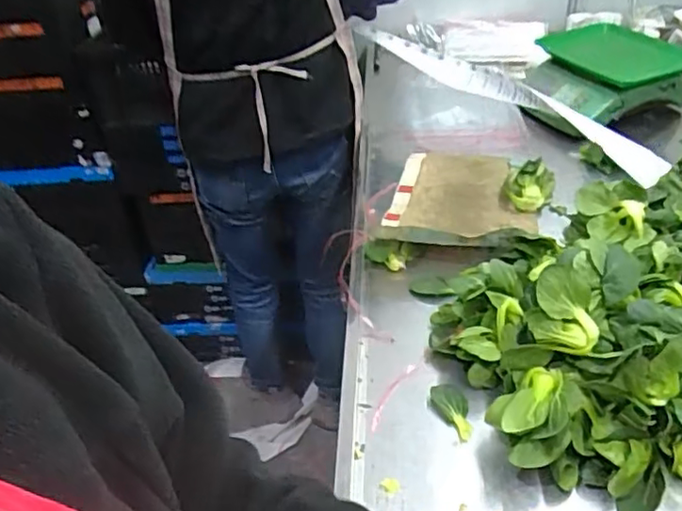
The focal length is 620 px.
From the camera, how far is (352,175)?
4.195ft

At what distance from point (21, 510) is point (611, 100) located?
1238 mm

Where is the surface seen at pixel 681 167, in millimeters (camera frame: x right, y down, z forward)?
(548, -141, 977)

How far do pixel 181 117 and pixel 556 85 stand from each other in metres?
0.75

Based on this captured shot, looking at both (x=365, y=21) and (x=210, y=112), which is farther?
(x=365, y=21)

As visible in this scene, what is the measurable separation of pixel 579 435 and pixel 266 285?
0.92 metres

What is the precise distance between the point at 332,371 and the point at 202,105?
795 mm

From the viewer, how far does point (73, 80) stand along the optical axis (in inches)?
52.40

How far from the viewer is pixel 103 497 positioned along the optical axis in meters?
0.24

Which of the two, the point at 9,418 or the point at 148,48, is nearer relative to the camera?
the point at 9,418

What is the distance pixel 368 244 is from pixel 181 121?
1.482ft

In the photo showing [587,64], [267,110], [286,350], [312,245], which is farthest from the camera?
[286,350]

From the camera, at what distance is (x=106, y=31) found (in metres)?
1.35

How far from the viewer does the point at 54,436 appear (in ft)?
0.73

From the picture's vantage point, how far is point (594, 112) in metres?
1.21

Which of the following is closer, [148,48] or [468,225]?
[468,225]

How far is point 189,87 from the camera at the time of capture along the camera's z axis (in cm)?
111.4

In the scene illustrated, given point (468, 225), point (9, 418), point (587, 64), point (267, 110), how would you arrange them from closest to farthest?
point (9, 418) → point (468, 225) → point (267, 110) → point (587, 64)

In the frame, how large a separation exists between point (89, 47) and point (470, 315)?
0.98m

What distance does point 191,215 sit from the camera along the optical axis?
157.2cm

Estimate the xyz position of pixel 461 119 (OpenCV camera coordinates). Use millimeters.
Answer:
(271, -304, 1389)

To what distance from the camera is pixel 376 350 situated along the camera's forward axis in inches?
31.18

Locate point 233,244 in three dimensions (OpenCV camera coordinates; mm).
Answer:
(-235, -24, 1366)
